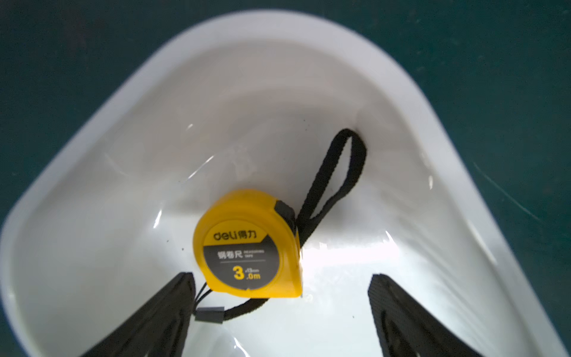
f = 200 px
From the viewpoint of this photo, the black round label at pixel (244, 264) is 0.102m away.
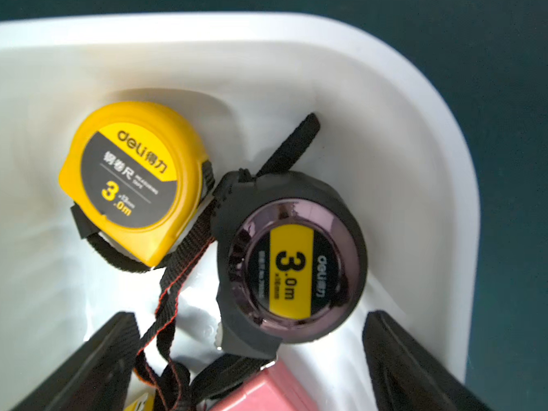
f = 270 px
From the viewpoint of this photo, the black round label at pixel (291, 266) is 0.097m away.
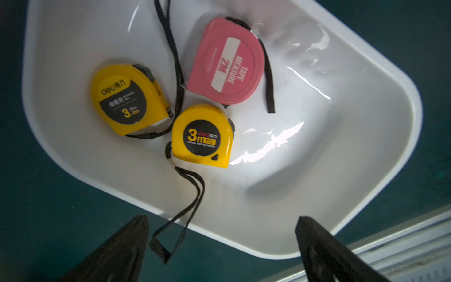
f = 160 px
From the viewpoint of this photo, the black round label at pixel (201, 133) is 0.142m away.
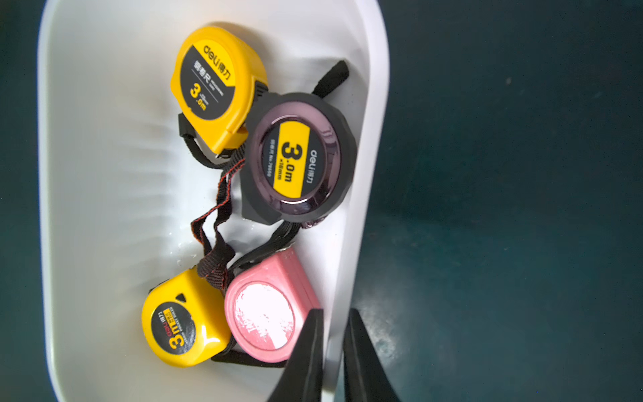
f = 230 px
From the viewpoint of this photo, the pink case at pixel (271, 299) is 0.131m away.
